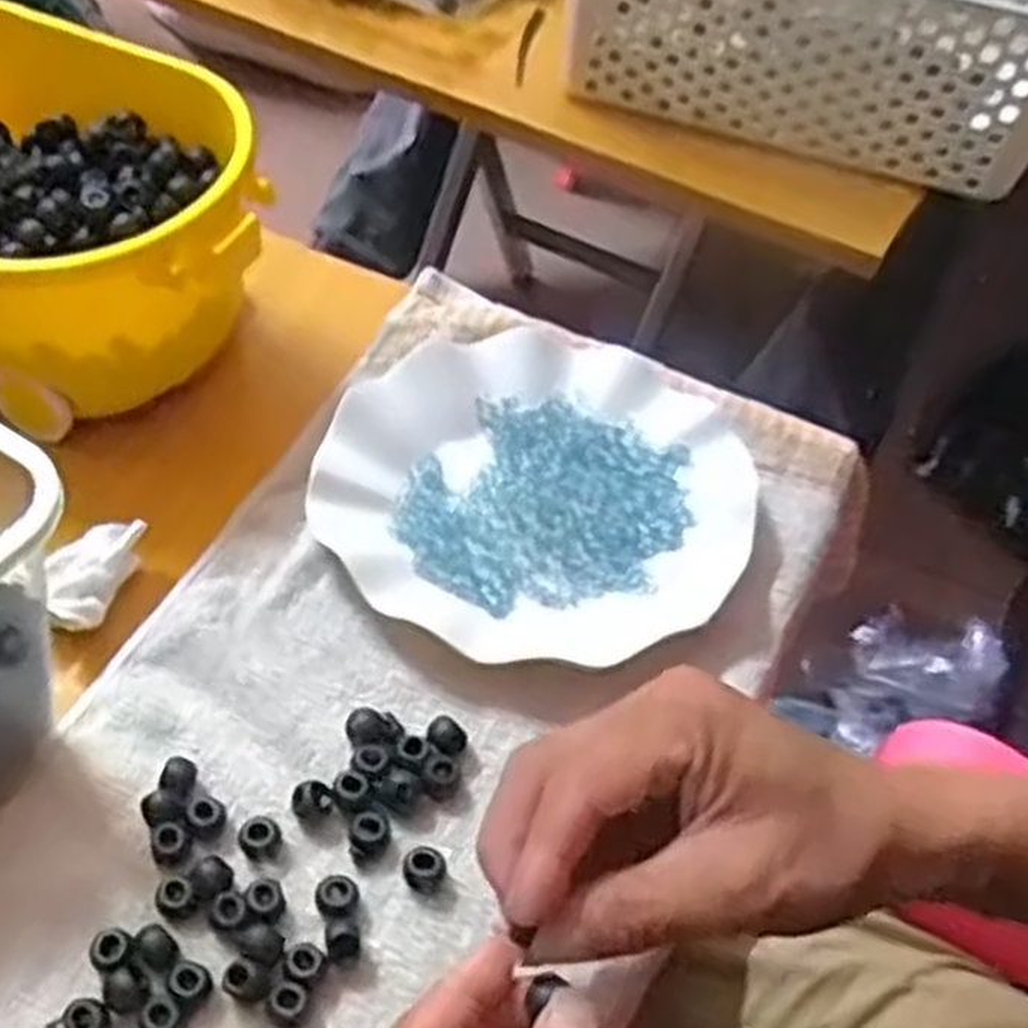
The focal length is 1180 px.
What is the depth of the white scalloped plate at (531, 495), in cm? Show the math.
Endpoints: (303, 501), (759, 501)
True span ≈ 19.9 cm
Span in the image = 759 − 303 = 456 px
Distance = focal length × true span ÷ span in the image = 1180 × 19.9 ÷ 456 = 51.5 cm
